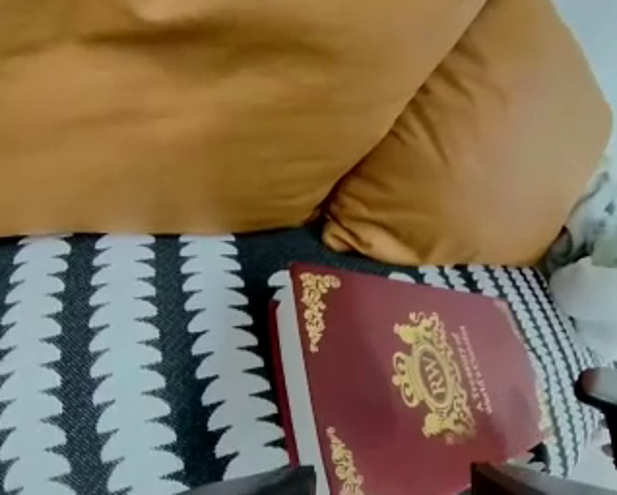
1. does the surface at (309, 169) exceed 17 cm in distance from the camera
Yes.
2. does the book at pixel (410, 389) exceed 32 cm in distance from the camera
No.
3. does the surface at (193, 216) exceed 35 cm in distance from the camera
No.
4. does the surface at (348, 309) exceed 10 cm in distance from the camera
Yes.
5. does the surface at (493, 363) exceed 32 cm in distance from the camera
No.
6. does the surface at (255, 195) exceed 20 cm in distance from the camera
Yes.
